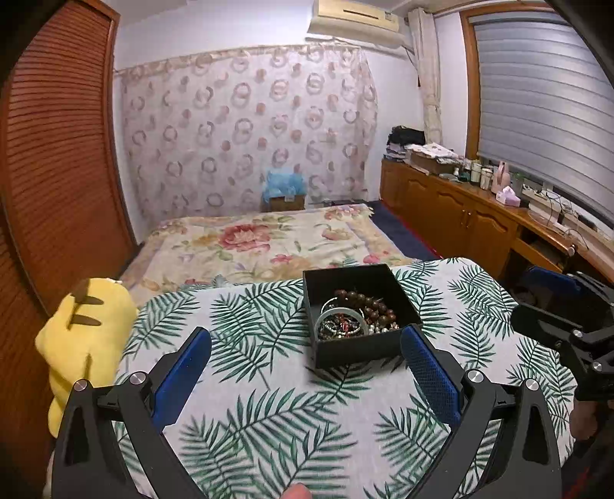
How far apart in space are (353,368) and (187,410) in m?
0.204

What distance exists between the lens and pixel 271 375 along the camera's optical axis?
255mm

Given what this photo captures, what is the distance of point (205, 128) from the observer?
1623 mm

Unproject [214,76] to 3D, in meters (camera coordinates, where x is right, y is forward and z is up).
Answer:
(-0.763, 1.400, 1.536)

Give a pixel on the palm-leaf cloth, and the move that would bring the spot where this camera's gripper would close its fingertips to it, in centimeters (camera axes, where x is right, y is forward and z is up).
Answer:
[269,422], offset (-3.9, 7.2, -13.4)

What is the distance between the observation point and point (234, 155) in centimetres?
181.8

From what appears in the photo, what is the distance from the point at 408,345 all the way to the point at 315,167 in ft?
6.992

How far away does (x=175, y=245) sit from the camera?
3.476ft

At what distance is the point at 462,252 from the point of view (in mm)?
1340

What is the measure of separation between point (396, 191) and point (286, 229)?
1.305 meters

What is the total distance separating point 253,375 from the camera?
0.830ft

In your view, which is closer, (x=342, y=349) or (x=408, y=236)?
(x=342, y=349)

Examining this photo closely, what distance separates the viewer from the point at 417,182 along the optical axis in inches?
66.80

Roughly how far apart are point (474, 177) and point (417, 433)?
1.889 metres

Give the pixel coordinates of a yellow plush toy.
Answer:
(83, 338)

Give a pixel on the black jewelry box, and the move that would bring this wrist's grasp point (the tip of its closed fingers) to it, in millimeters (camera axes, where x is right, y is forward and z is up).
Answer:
(361, 319), offset (71, 162, -40)

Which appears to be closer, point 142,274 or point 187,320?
point 187,320

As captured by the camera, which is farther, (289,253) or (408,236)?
(408,236)

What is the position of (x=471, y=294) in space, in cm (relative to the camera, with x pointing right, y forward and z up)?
(30.3, 35.5, -6.2)

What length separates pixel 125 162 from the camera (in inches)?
59.60
